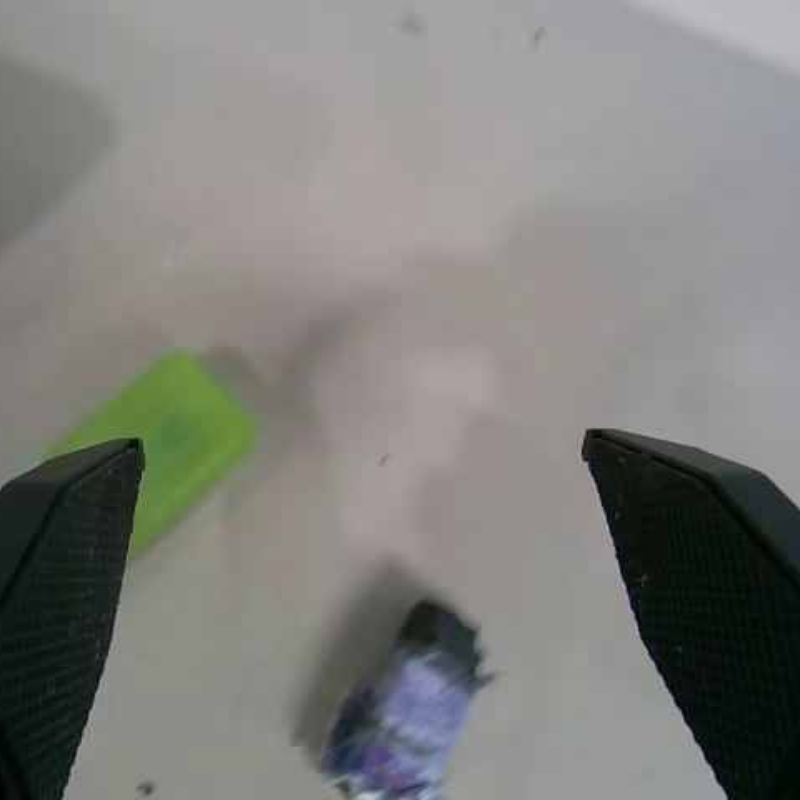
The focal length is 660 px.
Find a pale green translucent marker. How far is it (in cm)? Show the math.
Position in the image: (190, 424)
Edges: (114, 397), (199, 499)
Size in the image = √((199 - 114)² + (499 - 397)²) = 133 px
Real size ≈ 2.6 cm
Distance from the camera = focal length × real size / size in the image = 660 × 2.6 / 133 = 12.9 cm
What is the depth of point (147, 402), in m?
0.128
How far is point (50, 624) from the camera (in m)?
0.067
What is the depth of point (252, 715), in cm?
13.1
